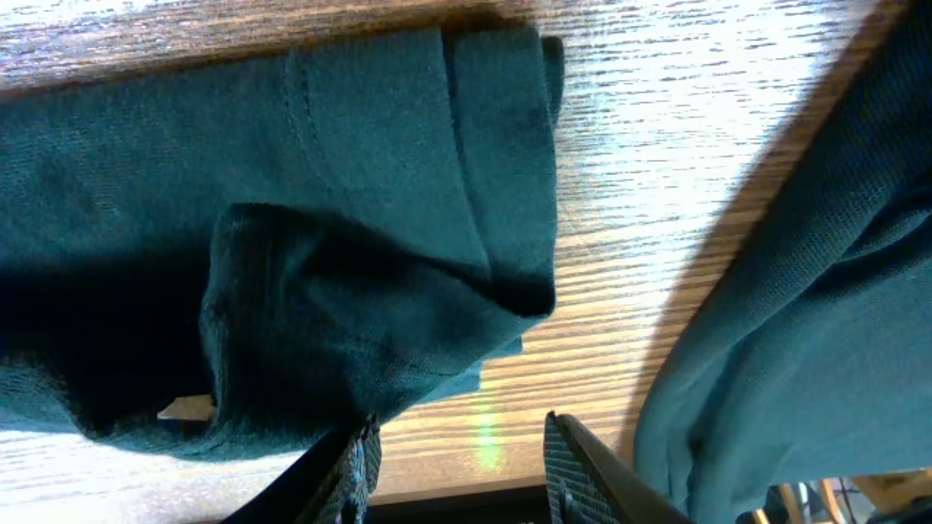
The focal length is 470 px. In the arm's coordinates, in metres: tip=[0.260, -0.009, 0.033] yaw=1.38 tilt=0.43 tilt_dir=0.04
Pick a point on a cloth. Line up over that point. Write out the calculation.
Cloth: pixel (318, 182)
Going straight down, the gripper lands at: (452, 354)
Error right in the picture ≈ -0.023 m
Error up in the picture ≈ 0.039 m
Picture right, in the arm's axes = (cos(yaw), sin(yaw)) = (cos(1.38), sin(1.38)) = (0.190, 0.982)
Picture up, in the arm's axes = (-sin(yaw), cos(yaw)) = (-0.982, 0.190)
Move = error right × picture right + error up × picture up = -0.023 × (0.190, 0.982) + 0.039 × (-0.982, 0.190) = (-0.043, -0.015) m
Goal = tip + move = (0.260, -0.009) + (-0.043, -0.015) = (0.217, -0.024) m
Distance to move = √((-0.043)² + (-0.015)²) = 0.046 m
Lined up to begin with (within 0.02 m)? 0.046 ≥ 0.02, so no
